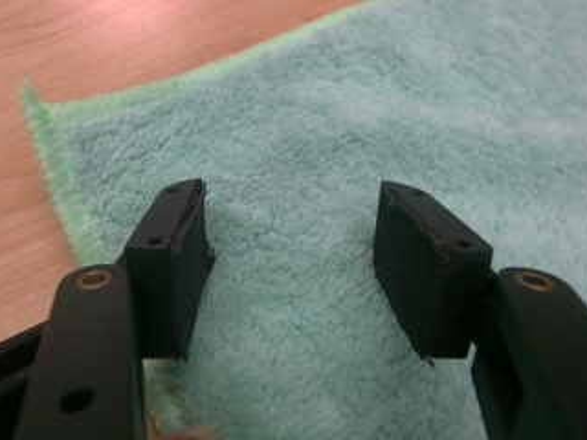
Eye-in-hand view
> What's the range from the camera to pixel (332, 259)? No need to be exact.
99 millimetres.
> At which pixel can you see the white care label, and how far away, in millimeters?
Not in view.
> What is the distance between the camera and pixel (259, 142)? No need to be exact.
114 millimetres.
> Where in the image do you see the cloth, and how far from the camera (in millimeters)?
(389, 118), 120 millimetres
